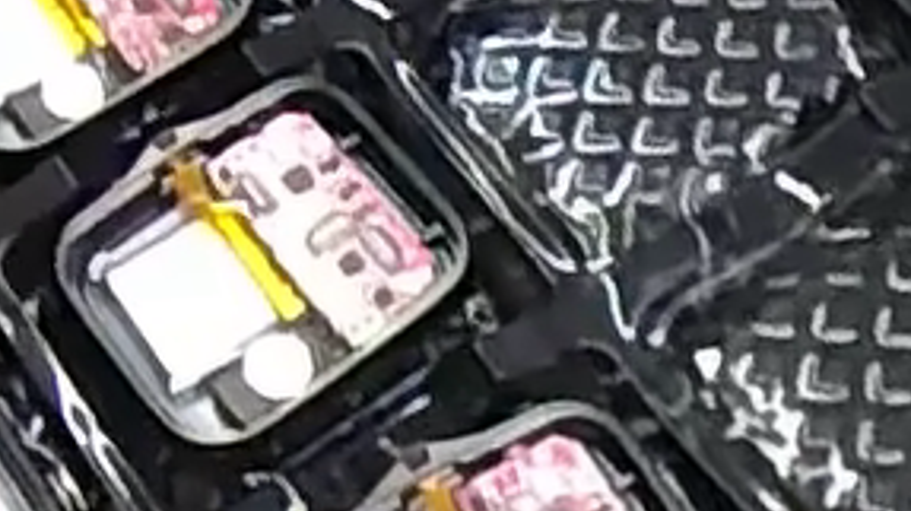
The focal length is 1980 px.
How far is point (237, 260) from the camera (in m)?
0.232
